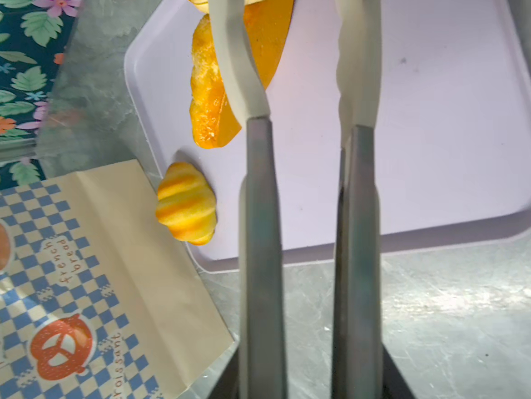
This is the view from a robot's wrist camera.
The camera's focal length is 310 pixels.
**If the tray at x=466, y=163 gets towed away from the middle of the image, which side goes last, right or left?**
Left.

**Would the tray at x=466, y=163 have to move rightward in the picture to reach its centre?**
No.

